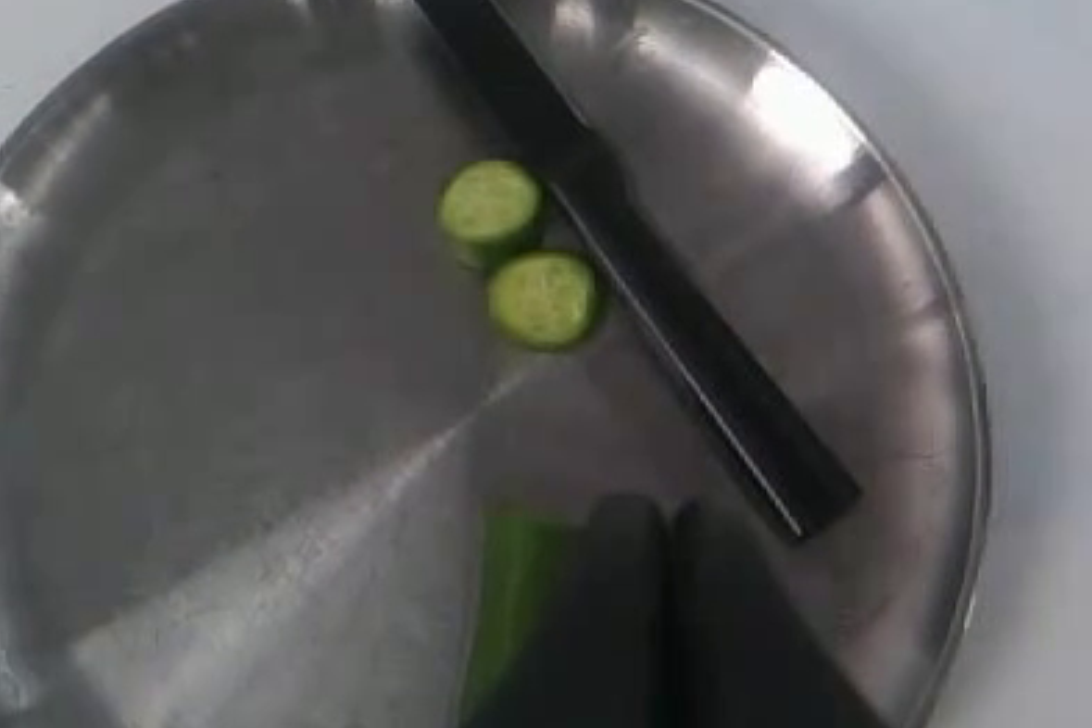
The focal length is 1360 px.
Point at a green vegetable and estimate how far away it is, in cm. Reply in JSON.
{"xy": [493, 204], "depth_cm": 35.8}
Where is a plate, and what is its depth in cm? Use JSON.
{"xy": [207, 426], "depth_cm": 33.5}
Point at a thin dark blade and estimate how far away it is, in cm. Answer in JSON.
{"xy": [518, 87], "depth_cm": 36.9}
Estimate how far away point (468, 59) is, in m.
0.371
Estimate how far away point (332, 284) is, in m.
0.354
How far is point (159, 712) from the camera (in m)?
0.312
